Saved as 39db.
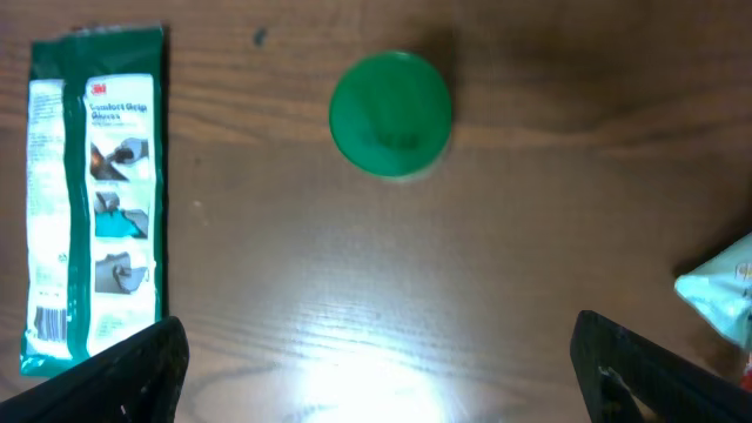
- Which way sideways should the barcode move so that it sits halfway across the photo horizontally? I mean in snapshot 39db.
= right
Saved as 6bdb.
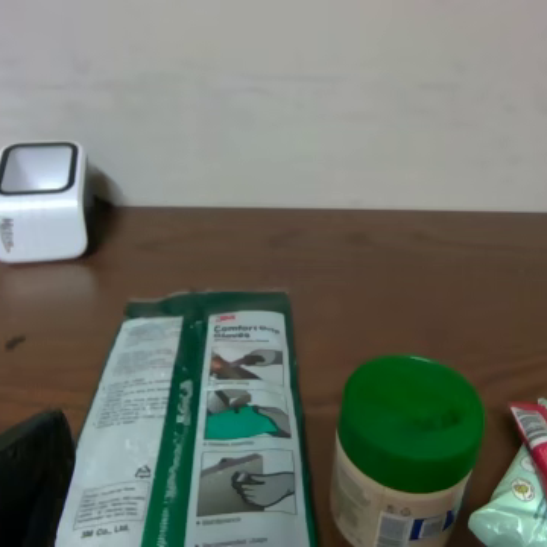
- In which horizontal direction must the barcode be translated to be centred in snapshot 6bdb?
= left
